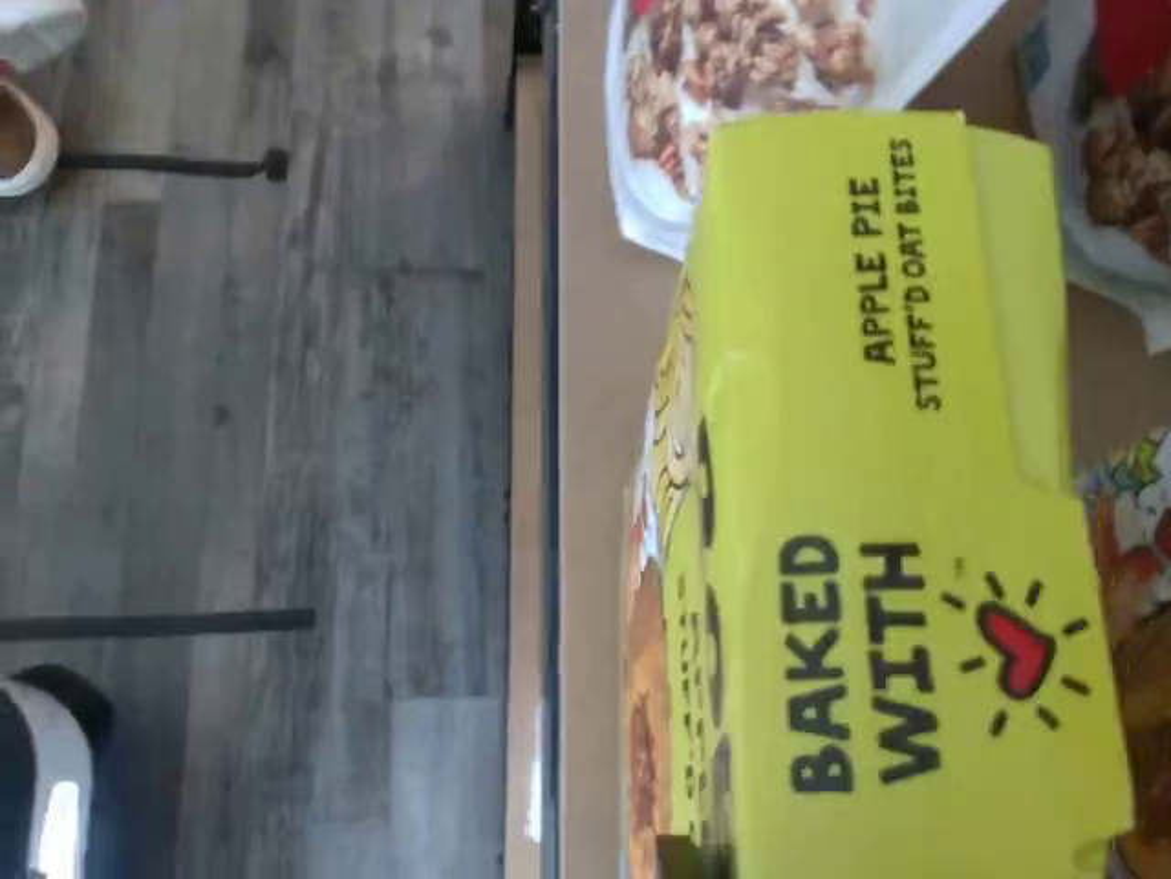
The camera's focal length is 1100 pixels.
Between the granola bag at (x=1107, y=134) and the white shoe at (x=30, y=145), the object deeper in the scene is the white shoe.
